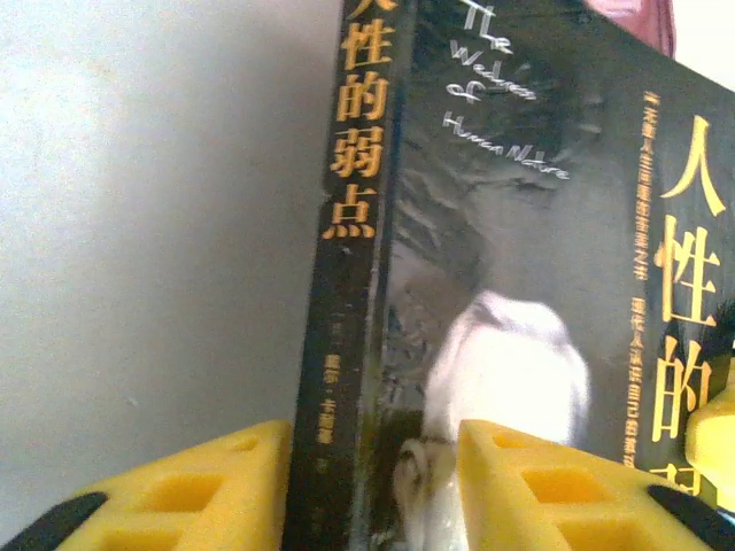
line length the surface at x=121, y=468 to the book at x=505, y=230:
4.3 inches
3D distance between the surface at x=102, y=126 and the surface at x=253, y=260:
2.1 inches
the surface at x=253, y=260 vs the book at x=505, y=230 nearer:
The book at x=505, y=230
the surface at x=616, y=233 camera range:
4.9 inches
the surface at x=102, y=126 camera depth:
4.0 inches
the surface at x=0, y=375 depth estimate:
3.5 inches
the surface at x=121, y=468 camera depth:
4.3 inches
